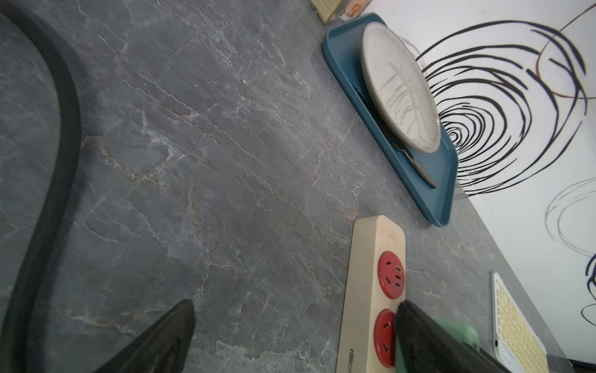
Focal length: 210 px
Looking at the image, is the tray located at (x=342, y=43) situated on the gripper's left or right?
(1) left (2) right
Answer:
2
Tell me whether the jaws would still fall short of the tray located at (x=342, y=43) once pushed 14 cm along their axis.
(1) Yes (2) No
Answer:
1
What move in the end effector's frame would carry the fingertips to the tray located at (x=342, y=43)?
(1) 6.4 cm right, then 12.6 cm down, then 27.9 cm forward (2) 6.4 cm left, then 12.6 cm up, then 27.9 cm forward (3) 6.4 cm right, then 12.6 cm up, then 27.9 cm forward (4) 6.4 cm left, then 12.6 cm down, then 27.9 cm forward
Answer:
3
